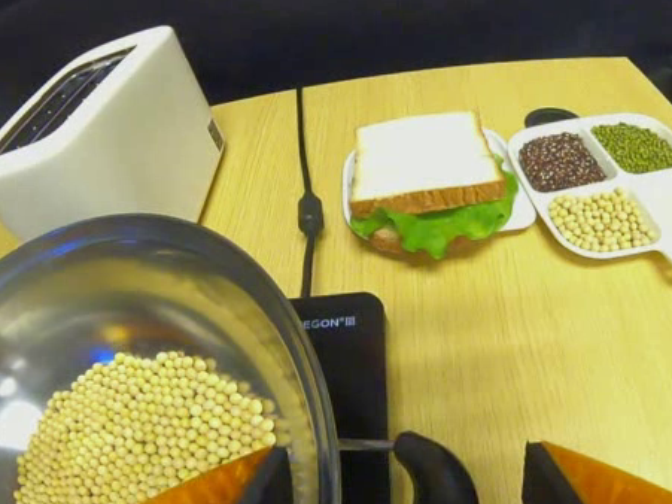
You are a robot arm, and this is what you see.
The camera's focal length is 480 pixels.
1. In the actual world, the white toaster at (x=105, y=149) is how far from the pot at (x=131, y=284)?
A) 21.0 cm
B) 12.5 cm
B
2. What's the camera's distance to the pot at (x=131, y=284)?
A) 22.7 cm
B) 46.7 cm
A
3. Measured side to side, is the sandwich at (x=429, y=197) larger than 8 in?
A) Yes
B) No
B
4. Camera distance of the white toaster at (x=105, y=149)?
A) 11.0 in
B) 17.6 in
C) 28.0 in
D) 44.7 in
A
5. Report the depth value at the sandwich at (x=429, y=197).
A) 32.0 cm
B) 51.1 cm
A
